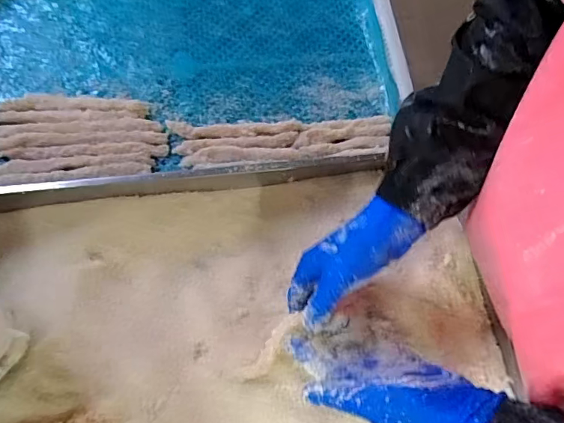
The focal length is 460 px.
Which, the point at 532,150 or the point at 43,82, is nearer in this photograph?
the point at 532,150

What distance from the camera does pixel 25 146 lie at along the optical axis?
577 mm

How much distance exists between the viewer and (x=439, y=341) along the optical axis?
0.467 m

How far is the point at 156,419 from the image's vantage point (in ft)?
1.540

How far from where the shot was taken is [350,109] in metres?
0.620

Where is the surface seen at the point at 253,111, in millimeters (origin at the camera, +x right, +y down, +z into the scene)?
(-38, -134, 616)

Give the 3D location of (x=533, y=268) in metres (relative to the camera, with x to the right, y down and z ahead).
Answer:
(0.161, 0.036, 0.293)

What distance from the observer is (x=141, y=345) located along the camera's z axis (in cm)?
50.5

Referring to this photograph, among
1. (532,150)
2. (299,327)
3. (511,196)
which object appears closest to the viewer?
(532,150)

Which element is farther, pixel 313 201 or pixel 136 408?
pixel 313 201

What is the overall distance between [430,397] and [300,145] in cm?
33.8

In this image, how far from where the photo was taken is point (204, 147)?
1.916 feet

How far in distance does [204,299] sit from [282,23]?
40.9 centimetres

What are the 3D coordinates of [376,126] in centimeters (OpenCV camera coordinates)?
(12.4, -11.2, 59.7)

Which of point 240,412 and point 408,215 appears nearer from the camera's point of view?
point 408,215

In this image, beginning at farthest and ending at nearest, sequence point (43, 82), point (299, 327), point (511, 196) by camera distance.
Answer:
point (43, 82) > point (299, 327) > point (511, 196)

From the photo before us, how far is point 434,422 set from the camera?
349 millimetres

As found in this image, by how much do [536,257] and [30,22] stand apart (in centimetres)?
70.3

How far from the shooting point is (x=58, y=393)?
47.4cm

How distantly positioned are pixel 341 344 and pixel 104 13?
561 millimetres

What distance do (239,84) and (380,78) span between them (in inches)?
7.71

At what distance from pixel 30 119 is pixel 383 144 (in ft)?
1.478

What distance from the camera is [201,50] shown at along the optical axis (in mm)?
645
